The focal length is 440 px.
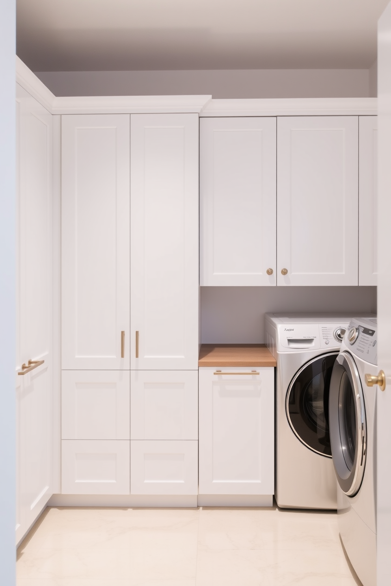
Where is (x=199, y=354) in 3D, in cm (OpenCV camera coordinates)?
(2, 36, 259)

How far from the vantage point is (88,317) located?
8.00 feet

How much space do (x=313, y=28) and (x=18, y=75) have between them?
1.57 meters

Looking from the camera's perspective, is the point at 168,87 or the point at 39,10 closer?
the point at 39,10

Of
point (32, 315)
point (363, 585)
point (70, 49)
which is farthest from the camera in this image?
point (70, 49)

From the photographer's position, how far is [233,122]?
2.49 metres

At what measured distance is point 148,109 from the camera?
2.38 metres

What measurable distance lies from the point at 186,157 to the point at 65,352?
4.18ft

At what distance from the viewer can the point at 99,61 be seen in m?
2.78

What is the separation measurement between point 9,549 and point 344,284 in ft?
6.93

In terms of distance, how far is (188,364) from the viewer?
2426 mm

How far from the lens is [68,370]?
2.45 meters

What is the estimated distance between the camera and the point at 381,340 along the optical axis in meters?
1.24

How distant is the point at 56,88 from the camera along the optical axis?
293 centimetres

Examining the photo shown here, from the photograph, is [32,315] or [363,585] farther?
[32,315]

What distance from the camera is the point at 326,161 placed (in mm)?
2492

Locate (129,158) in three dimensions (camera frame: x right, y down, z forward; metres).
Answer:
(-0.36, -0.74, 2.40)

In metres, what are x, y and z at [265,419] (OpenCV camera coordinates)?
(0.38, 0.70, 2.41)

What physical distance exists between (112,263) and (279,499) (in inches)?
62.6

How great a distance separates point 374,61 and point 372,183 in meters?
0.90

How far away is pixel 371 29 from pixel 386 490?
2.35 metres

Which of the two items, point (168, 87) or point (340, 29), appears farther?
point (168, 87)

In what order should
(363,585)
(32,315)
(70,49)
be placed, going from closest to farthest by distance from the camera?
(363,585) < (32,315) < (70,49)
